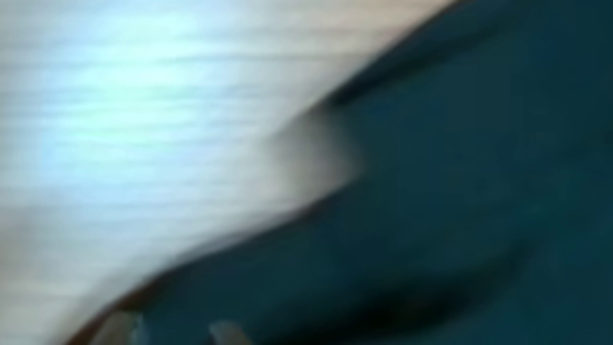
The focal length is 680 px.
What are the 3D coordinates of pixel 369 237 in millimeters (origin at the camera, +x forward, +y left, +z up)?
(253, -21, -23)

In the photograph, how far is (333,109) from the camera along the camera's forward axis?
0.797 ft

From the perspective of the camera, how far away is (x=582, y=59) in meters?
0.280

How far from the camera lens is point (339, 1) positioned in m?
0.241

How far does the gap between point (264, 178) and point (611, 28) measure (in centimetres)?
15.2

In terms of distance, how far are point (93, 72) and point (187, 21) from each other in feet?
0.116

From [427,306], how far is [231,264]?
77 mm

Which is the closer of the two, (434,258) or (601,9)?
(434,258)

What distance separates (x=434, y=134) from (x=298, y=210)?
2.34 inches

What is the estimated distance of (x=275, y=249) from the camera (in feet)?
0.775

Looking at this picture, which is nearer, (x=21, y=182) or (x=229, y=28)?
(x=21, y=182)

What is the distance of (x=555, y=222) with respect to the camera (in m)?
0.281

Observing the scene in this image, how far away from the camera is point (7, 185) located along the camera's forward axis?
0.201 metres

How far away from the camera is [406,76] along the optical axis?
0.254m

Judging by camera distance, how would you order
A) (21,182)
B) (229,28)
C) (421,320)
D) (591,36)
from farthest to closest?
1. (591,36)
2. (421,320)
3. (229,28)
4. (21,182)

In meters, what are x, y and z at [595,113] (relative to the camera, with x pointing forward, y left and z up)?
(0.283, -0.108, 0.023)

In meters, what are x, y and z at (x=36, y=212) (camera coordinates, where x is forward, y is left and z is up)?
(0.206, 0.085, -0.013)

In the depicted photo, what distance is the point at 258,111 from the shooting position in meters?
0.232

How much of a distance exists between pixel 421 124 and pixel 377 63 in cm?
2.9

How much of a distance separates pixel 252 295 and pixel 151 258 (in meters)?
0.036

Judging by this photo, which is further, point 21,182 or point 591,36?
point 591,36

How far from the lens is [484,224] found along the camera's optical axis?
0.887 feet

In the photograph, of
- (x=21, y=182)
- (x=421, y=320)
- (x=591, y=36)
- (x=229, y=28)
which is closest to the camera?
(x=21, y=182)
